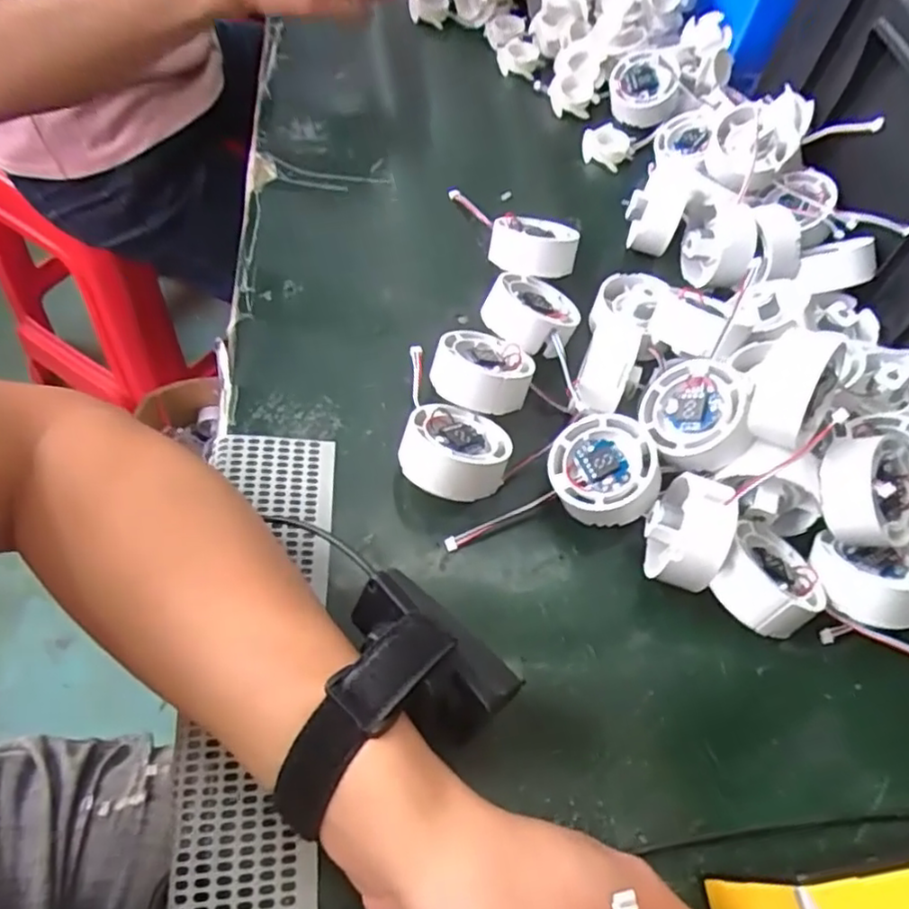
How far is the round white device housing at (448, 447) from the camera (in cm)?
34.3
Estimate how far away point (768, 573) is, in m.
0.315
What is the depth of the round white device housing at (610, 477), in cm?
35.0
